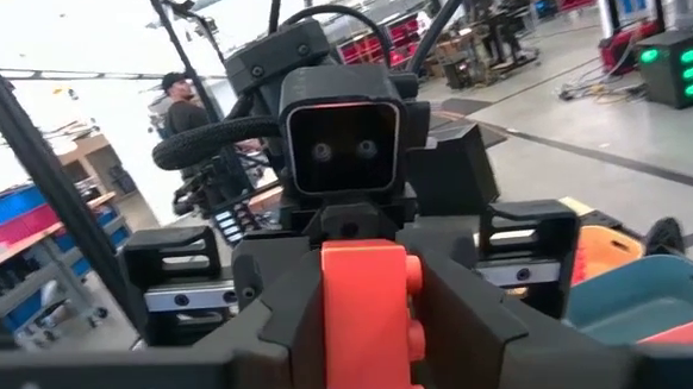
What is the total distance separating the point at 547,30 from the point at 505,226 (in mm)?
7150

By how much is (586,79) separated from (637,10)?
0.730 m

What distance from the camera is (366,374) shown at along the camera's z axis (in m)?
0.090

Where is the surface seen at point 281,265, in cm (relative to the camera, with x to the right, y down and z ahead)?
(-2.6, 2.8, 15.1)

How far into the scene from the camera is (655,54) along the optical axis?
2.967 meters

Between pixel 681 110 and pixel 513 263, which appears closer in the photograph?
pixel 513 263

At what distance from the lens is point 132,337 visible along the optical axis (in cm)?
296.6

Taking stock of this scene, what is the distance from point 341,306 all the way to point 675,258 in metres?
0.524

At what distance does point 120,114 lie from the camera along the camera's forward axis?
446.7 cm

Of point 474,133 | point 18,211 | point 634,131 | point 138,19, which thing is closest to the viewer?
point 474,133

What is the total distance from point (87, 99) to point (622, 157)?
5.127 m

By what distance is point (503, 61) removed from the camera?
18.289 ft

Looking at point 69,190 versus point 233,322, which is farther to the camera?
point 69,190

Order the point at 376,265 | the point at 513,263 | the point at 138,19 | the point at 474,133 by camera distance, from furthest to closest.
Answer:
the point at 138,19, the point at 474,133, the point at 513,263, the point at 376,265

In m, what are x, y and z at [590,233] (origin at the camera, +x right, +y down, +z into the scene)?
(0.350, 0.057, 0.558)

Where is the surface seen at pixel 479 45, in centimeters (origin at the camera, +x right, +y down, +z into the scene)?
(188.2, -211.3, 549.1)

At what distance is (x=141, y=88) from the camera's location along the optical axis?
455.0 cm

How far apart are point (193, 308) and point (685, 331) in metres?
0.439

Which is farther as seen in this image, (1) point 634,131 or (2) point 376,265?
(1) point 634,131

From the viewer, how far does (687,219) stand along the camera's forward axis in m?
1.809

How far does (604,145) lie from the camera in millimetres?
2826

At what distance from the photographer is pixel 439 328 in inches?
3.35
